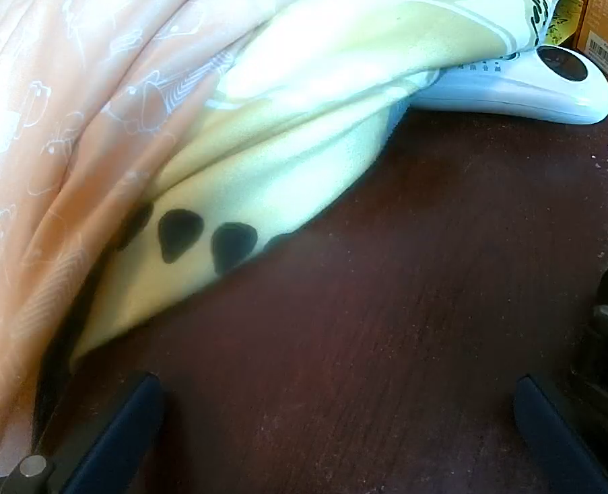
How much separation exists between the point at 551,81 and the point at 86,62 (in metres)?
0.120

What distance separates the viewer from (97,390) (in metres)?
0.095

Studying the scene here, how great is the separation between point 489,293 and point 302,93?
0.208 feet

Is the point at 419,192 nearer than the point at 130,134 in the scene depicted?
No

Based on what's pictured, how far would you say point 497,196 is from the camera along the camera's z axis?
0.360 ft

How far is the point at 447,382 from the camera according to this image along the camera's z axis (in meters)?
0.095

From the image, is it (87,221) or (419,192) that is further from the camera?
(419,192)

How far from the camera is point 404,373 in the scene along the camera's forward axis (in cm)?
9.7

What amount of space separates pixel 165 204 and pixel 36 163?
0.034 m

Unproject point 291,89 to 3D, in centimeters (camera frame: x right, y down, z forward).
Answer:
(-0.3, -3.2, 8.1)

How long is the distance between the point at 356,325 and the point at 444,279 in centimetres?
2.4

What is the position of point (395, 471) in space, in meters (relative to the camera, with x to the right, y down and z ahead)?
(0.020, 0.052, 0.084)

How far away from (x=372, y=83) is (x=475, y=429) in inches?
3.25

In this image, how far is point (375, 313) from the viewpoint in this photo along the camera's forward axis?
94 millimetres

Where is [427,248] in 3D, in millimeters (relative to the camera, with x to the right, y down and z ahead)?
(31, 0, 102)

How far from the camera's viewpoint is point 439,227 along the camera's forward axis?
10.5 cm

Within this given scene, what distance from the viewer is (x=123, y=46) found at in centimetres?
8.4

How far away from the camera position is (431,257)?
10.0cm

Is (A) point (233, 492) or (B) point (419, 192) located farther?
(B) point (419, 192)

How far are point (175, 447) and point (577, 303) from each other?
108mm

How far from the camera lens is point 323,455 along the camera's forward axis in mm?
88
